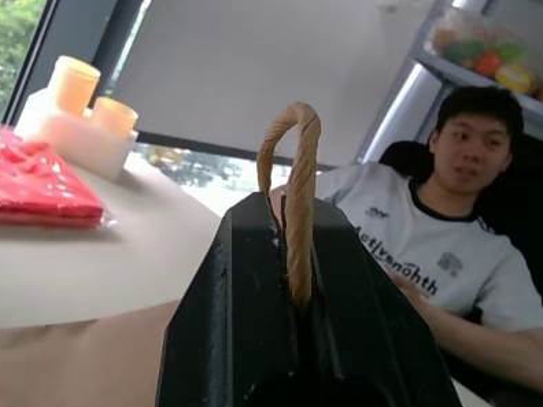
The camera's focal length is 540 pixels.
Operator: Quick one: depth of the point at (498, 103) in inches? Roughly is fine. Number only.
Robot: 43
Operator: Quick one: depth of the point at (338, 221) in inches? Roughly is fine. Number only.
Robot: 3
Operator: Quick one: depth of the point at (481, 280) in inches? Roughly is fine. Number only.
Robot: 45
Operator: Quick one: depth of the point at (471, 144) in inches? Roughly is fine. Number only.
Robot: 43
Operator: Quick one: depth of the point at (45, 219) in inches? Roughly is fine. Number only.
Robot: 20
